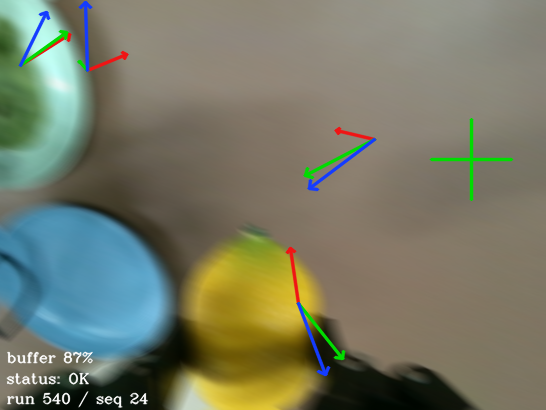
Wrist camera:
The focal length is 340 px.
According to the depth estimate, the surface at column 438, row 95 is 29 cm from the camera.
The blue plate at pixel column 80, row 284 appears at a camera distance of 39 cm.
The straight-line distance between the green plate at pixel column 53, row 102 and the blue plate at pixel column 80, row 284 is 20 cm.
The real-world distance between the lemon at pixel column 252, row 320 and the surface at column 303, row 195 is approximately 21 cm.
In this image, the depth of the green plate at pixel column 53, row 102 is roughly 31 cm.
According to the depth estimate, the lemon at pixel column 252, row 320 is 13 cm from the camera.
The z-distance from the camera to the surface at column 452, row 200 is 32 cm.
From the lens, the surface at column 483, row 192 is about 31 cm away.
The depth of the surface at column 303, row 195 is 33 cm.
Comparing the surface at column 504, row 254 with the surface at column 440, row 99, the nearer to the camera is the surface at column 440, row 99.
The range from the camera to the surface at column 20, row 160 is 33 cm.
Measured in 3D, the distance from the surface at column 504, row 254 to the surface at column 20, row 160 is 49 cm.
